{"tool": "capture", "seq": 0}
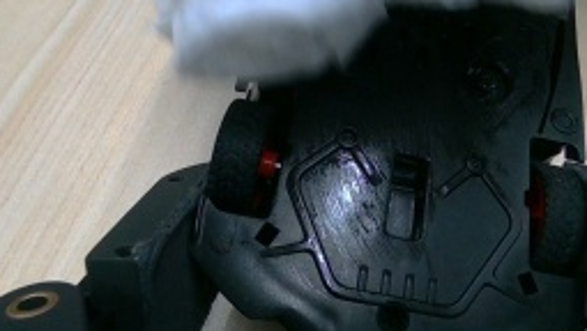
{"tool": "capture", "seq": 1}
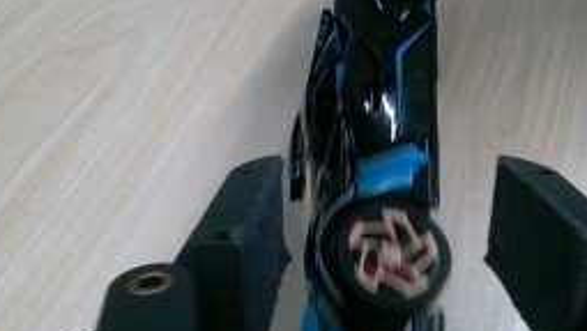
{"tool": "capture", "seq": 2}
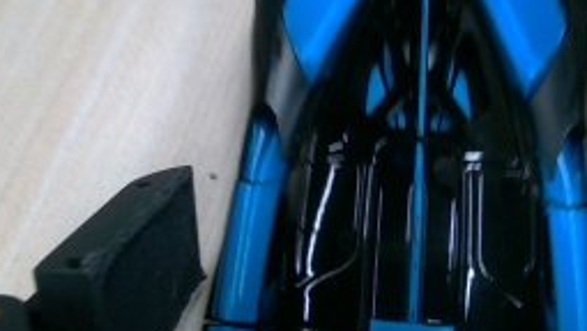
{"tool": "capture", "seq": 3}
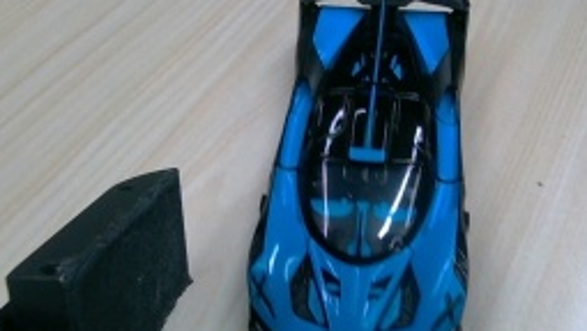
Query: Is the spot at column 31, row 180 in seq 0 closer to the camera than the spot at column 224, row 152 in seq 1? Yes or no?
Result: yes
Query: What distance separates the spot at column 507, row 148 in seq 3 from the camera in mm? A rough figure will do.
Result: 190
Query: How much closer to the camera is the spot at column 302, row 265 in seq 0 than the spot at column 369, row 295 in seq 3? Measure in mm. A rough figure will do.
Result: 73
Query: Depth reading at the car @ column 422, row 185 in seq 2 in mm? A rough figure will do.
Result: 74
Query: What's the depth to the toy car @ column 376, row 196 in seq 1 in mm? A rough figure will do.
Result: 88
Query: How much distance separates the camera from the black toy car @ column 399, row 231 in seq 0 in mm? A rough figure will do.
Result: 75
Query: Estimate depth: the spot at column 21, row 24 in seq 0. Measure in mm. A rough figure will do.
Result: 168
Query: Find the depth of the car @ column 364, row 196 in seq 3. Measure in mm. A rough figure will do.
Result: 159
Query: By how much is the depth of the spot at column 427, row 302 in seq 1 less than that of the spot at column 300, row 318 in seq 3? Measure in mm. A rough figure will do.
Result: 71
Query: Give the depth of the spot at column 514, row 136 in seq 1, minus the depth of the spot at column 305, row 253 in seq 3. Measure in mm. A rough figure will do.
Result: 28
